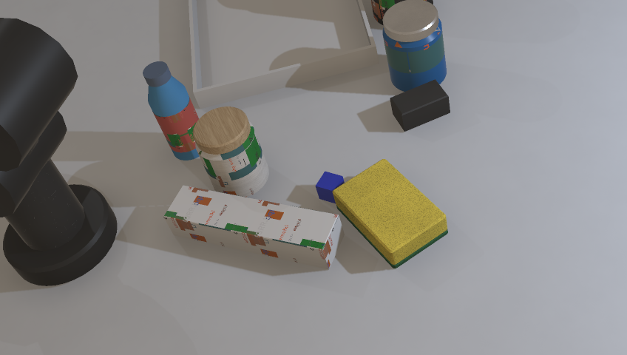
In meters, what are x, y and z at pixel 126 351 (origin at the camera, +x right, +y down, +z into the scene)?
(-0.196, 0.182, 0.833)

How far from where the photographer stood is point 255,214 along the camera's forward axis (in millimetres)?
872

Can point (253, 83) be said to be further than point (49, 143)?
Yes

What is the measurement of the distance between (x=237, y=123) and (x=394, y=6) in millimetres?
246

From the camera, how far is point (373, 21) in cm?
111.2

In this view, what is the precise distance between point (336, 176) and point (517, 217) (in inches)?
8.00

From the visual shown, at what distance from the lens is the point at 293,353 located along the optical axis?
79.1cm

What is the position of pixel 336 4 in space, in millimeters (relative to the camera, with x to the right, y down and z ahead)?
(33, -250, 1150)

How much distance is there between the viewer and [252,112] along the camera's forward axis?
1038mm

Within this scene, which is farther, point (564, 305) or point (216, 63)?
point (216, 63)

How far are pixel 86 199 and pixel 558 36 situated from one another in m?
0.619

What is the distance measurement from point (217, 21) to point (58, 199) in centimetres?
42.4

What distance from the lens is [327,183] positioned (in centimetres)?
89.8

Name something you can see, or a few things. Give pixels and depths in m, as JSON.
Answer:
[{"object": "box", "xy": [256, 226], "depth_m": 0.860}]

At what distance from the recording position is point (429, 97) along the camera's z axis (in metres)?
0.946

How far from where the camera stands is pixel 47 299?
0.901 meters

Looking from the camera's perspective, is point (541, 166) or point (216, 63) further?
point (216, 63)

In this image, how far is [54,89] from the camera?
74.7 cm
